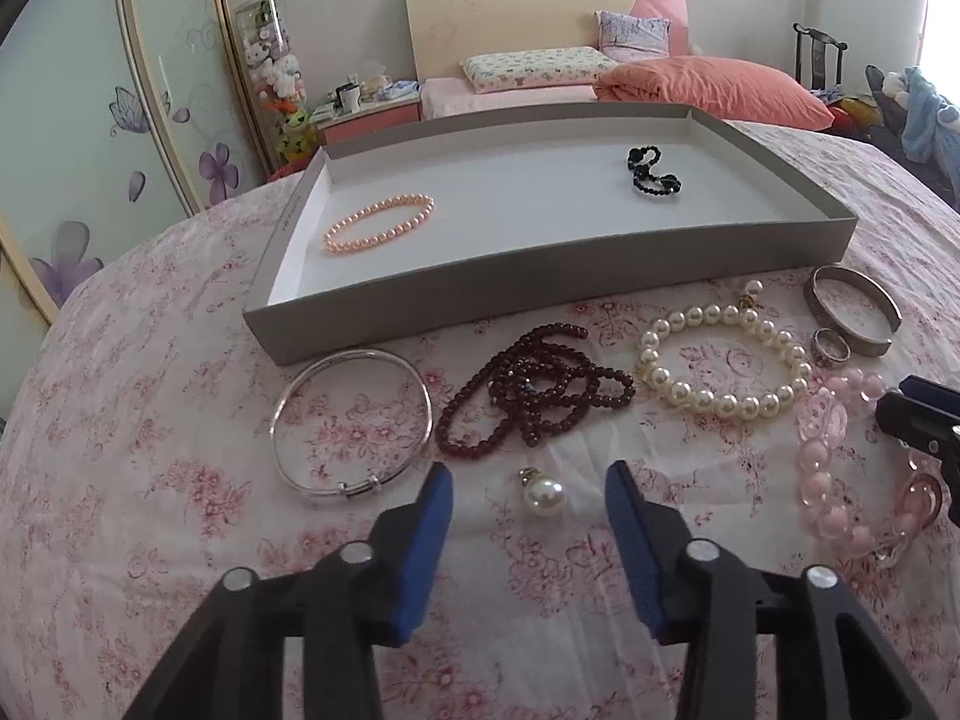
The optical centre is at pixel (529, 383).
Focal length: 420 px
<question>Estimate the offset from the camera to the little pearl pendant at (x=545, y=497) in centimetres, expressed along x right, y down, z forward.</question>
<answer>[0.5, 3.9, 12.7]</answer>
